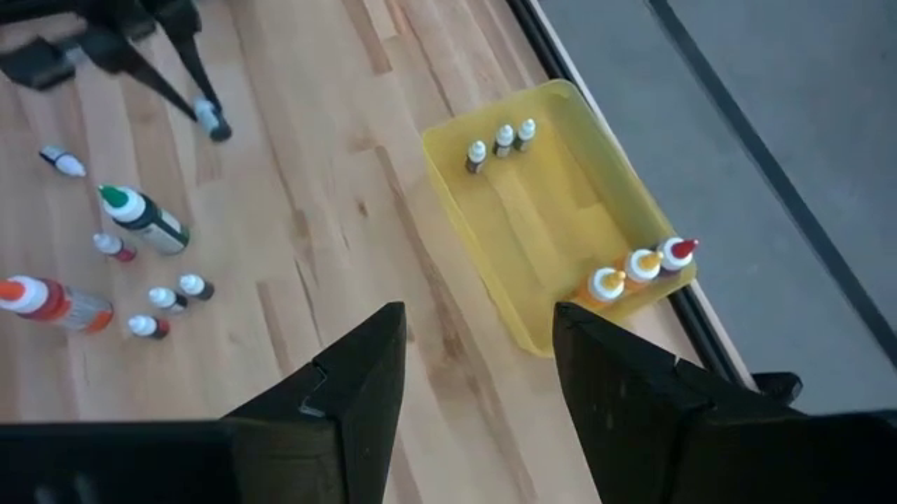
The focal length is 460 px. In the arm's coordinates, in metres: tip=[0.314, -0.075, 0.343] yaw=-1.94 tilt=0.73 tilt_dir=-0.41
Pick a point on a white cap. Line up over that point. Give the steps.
White cap: pixel (142, 322)
Spot straight below the gripper: (444, 399)
Error right in the picture ≈ -0.272 m
Error up in the picture ≈ 0.061 m
Picture right, in the arm's axes = (cos(yaw), sin(yaw)) = (cos(-1.94), sin(-1.94)) = (-0.361, -0.933)
Picture up, in the arm's axes = (-sin(yaw), cos(yaw)) = (0.933, -0.361)
Move = error right × picture right + error up × picture up = -0.272 × (-0.361, -0.933) + 0.061 × (0.933, -0.361) = (0.155, 0.232) m
Target = tip + move = (0.314, -0.075) + (0.155, 0.232) = (0.469, 0.157) m
Length of the move = √(0.155² + 0.232²) = 0.279 m
Lined up to begin with (within 0.02 m)? 0.279 ≥ 0.02, so no
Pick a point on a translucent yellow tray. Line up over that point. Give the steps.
Translucent yellow tray: pixel (555, 210)
Spot straight below the gripper: (444, 399)
Error right in the picture ≈ 0.126 m
Error up in the picture ≈ 0.204 m
Picture right, in the arm's axes = (cos(yaw), sin(yaw)) = (cos(-1.94), sin(-1.94)) = (-0.361, -0.933)
Picture up, in the arm's axes = (-sin(yaw), cos(yaw)) = (0.933, -0.361)
Move = error right × picture right + error up × picture up = 0.126 × (-0.361, -0.933) + 0.204 × (0.933, -0.361) = (0.145, -0.191) m
Target = tip + move = (0.314, -0.075) + (0.145, -0.191) = (0.459, -0.266) m
Length of the move = √(0.145² + (-0.191)²) = 0.240 m
Lined up to begin with (within 0.02 m)? 0.240 ≥ 0.02, so no
